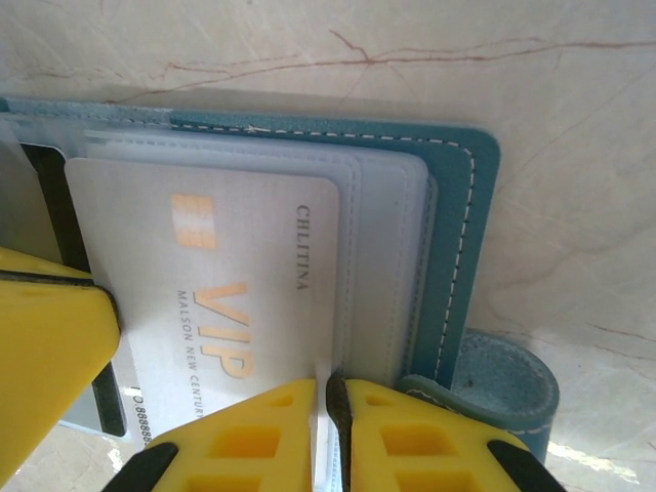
How much more remote from the camera is the spot at (x=148, y=336) than the spot at (x=546, y=108)? Roughly is fine.

3 cm

Find the distance between the spot at (x=273, y=231) and the camera. Roughly is fine.

7 cm

Estimate how far from the lens the spot at (x=636, y=169) is. Roughly is fine.

6 cm

What's the distance from my viewpoint to the spot at (x=255, y=53)? Roughly is fine.

7 cm

How long would a straight line from the spot at (x=148, y=336) to the spot at (x=636, y=169) be? Roughly is fine.

10 cm

Distance of the spot at (x=591, y=237) from the lens? Roughly is fine.

7 cm

